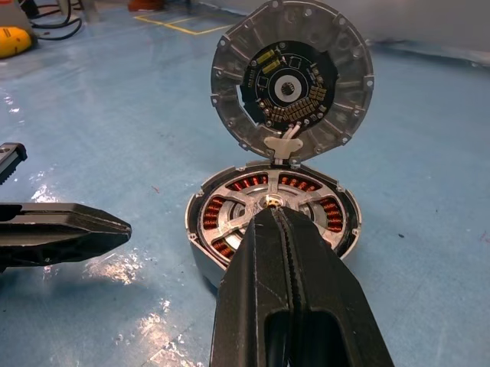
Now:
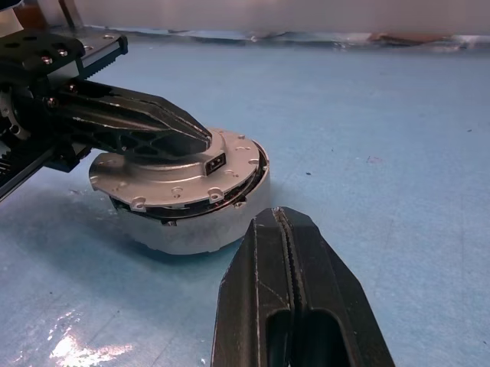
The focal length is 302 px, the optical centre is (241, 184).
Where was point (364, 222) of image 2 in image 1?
[463, 326]
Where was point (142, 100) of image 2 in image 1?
moved
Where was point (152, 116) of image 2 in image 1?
moved
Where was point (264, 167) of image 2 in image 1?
[354, 231]
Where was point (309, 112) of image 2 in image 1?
[417, 152]
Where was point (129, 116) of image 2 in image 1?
moved
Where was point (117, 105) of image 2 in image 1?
moved
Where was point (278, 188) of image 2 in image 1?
[361, 246]
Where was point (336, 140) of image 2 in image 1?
[444, 198]
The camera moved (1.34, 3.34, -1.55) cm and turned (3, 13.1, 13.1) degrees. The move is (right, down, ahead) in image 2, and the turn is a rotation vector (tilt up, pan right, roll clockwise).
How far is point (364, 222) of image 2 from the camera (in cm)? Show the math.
Same point in image 1: (463, 326)
Lens distortion: small
Corrected for the turn = (463, 326) rotated by (-3, -13.1, -13.1) degrees = (398, 284)
Shift in y = 284 - 222 = 62 px
Pixels from centre = 284 - 184 = 100 px
Depth = (focal length × move down - pixels from centre × move ahead) / shift = (302 × 3.34 - 100 × (-1.55)) / 62 = (1008.68 - (-155)) / 62 = 1163.68 / 62 = 18.8 cm
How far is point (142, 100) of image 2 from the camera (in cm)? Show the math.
Same point in image 1: it moved, so can't triangulate
Depth ≈ 14.5 cm
